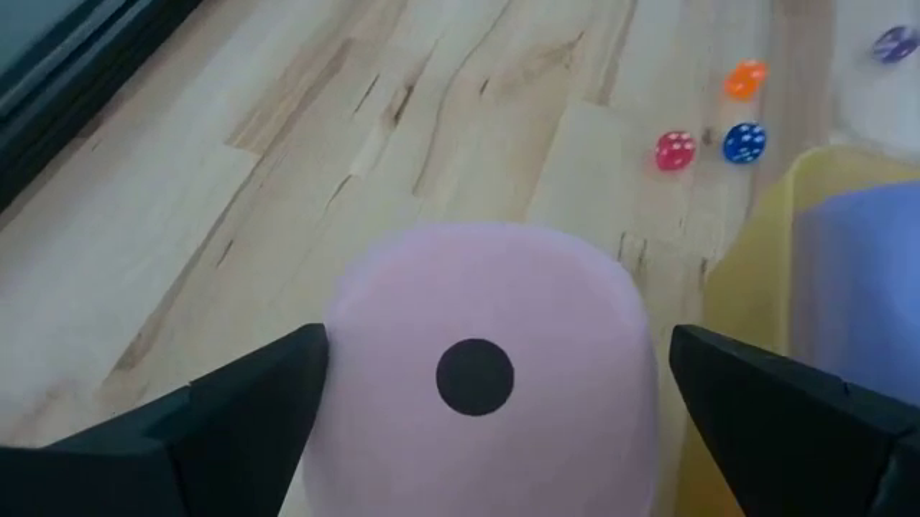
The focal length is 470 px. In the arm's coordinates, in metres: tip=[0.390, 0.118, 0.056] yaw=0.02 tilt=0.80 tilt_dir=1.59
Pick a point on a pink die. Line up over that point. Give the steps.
Pink die: pixel (482, 375)
Spot straight below the gripper: (505, 343)
Gap right in the image: about -0.006 m
Gap up in the image: about -0.010 m
Image right, in the arm's axes = (cos(yaw), sin(yaw)) = (cos(0.02), sin(0.02)) = (1.000, 0.020)
Image up, in the arm's axes = (-sin(yaw), cos(yaw)) = (-0.020, 1.000)
Move = gap right * image right + gap up * image up = -0.006 * (1.000, 0.020) + (-0.010) * (-0.020, 1.000) = (-0.006, -0.010) m
Target = tip + move = (0.390, 0.118) + (-0.006, -0.010) = (0.384, 0.108) m
Length of the move = sqrt((-0.006)^2 + (-0.010)^2) = 0.012 m
Lined up before moving (within 0.02 m)? 0.012 < 0.02, so yes
